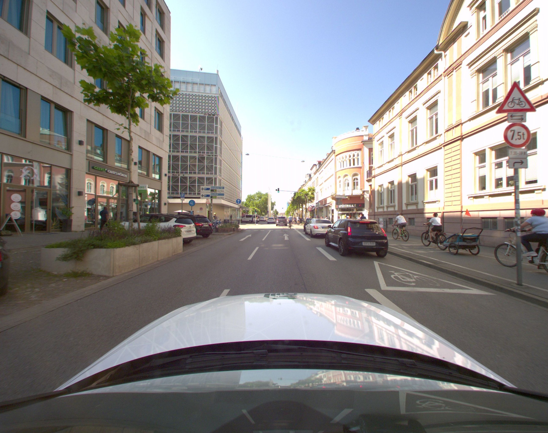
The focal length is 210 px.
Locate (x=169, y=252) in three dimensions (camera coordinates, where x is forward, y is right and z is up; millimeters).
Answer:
(8188, -4340, -1464)

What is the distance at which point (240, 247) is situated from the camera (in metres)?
10.4

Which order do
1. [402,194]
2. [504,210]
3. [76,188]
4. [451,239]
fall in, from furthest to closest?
[402,194] > [76,188] > [504,210] > [451,239]

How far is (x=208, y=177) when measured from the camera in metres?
41.7

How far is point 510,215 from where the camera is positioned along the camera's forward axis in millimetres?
9113

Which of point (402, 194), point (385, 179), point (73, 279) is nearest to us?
point (73, 279)

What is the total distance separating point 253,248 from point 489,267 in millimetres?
8372

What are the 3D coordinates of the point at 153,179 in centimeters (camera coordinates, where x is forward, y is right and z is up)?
(2160, -1306, 371)

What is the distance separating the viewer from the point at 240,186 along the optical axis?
64.3m

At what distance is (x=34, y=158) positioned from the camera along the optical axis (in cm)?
1115

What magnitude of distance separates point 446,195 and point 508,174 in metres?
3.15

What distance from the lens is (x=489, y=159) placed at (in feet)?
33.1

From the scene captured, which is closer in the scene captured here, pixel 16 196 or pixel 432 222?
pixel 432 222

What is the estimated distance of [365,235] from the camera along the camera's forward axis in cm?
741

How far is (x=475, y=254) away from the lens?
803 cm

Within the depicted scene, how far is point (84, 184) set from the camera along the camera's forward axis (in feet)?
45.3

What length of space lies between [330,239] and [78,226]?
1604 centimetres

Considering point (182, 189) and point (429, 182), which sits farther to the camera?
point (182, 189)

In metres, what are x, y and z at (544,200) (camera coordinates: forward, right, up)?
(7.93, 10.33, 0.57)

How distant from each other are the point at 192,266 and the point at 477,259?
9.78 metres

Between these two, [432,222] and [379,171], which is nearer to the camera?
[432,222]

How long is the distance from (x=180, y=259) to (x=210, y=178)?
3700 cm

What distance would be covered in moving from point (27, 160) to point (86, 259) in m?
10.6
